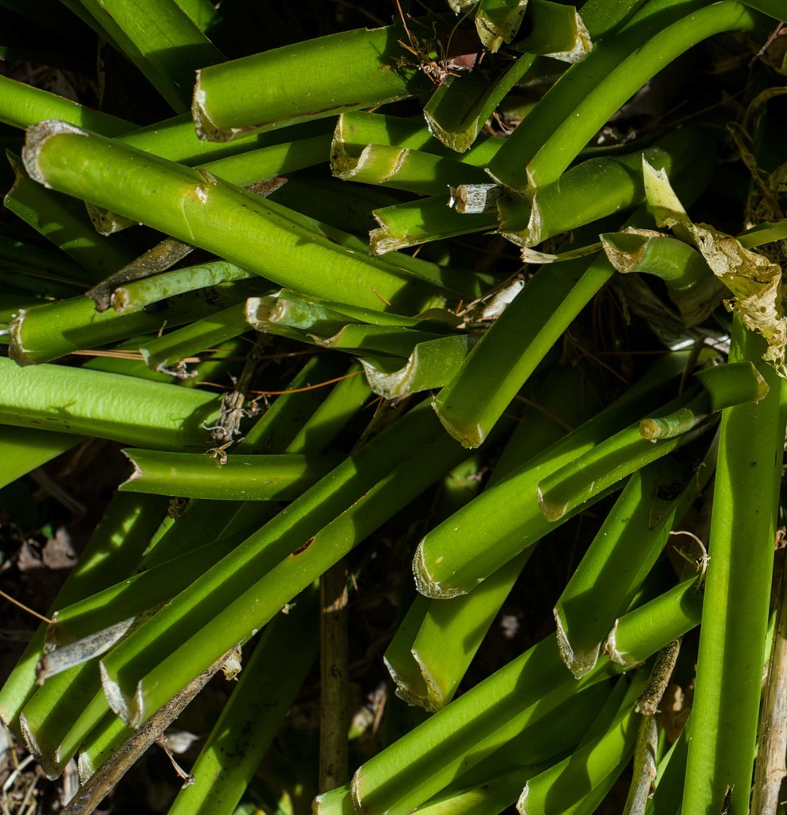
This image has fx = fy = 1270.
(1) Is it the wilted leaf fragment or the spot at pixel <32, 442> that's closer to the camera? Reply in plain English.
Solution: Between the wilted leaf fragment and the spot at pixel <32, 442>, the one closer to the camera is the wilted leaf fragment.
(2) What's the distance to the spot at pixel <168, 582> from the camera position? Reply in plain English.
Solution: The z-distance from the camera to the spot at pixel <168, 582> is 514mm.
(3) Estimate the camera's range to the spot at pixel <601, 22>. Reply in plain English.
Solution: The distance between the lens and the spot at pixel <601, 22> is 489mm.
(4) In this picture, how far from the camera is the spot at pixel <241, 592>? Reply in plain English.
Solution: From the lens, the spot at pixel <241, 592> is about 479mm away.
(5) Could you tell me how far apart the spot at pixel <241, 592> and the wilted leaf fragment seen at <727, 267> really are? Reply in plain English.
Solution: The segment joining the spot at pixel <241, 592> and the wilted leaf fragment seen at <727, 267> has a length of 218mm.
